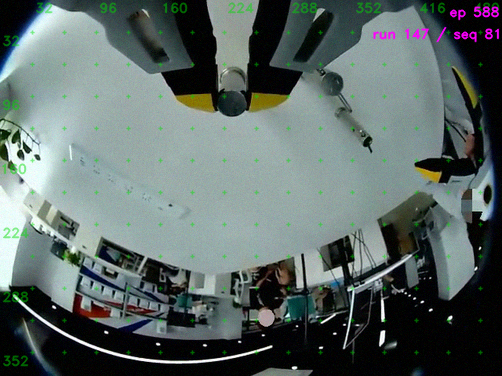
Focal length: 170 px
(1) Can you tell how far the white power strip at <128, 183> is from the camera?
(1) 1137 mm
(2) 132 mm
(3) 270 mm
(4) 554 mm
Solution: (3) 270 mm
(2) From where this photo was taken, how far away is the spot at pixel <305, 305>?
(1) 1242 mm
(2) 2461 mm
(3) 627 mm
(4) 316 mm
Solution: (1) 1242 mm
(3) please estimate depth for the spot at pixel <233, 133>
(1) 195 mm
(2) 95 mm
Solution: (1) 195 mm
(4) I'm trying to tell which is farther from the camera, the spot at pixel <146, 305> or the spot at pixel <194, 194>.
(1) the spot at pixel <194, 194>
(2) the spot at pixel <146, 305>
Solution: (2) the spot at pixel <146, 305>
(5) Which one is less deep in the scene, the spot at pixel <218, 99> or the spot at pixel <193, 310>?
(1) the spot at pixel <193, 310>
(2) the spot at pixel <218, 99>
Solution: (2) the spot at pixel <218, 99>
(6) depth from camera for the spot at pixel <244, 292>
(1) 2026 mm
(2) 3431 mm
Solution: (1) 2026 mm
